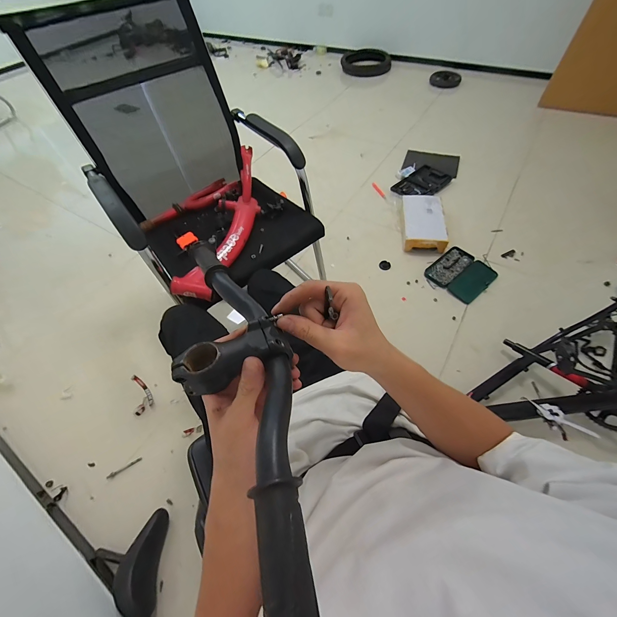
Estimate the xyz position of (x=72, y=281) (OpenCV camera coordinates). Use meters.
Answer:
(-1.222, -0.142, 1.437)

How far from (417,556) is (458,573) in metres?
0.031

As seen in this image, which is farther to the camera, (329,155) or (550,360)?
(329,155)

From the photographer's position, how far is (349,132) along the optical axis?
2130 mm

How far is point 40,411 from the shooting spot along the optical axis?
1.051 meters

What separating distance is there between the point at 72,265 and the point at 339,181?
63.62 inches

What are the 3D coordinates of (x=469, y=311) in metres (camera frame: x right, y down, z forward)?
(0.697, 0.014, 1.207)

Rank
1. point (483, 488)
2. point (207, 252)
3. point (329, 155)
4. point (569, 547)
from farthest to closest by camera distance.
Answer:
point (329, 155), point (207, 252), point (483, 488), point (569, 547)

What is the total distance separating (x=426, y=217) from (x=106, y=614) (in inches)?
71.73

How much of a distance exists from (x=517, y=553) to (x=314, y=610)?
143mm

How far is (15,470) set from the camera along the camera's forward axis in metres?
0.908

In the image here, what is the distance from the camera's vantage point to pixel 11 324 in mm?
1314

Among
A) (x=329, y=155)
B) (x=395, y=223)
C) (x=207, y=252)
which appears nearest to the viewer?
(x=207, y=252)

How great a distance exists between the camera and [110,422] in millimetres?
1010

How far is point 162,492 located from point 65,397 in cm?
56.7

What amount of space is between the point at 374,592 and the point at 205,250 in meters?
0.384

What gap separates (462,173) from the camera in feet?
5.441

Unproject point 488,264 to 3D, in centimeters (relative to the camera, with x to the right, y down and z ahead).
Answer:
(86.9, -21.2, 134.2)

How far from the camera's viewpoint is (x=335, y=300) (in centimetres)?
27.2

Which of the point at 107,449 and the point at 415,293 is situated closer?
the point at 107,449

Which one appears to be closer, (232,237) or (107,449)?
(232,237)

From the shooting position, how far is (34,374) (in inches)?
43.93

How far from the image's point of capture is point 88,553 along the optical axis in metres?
0.794
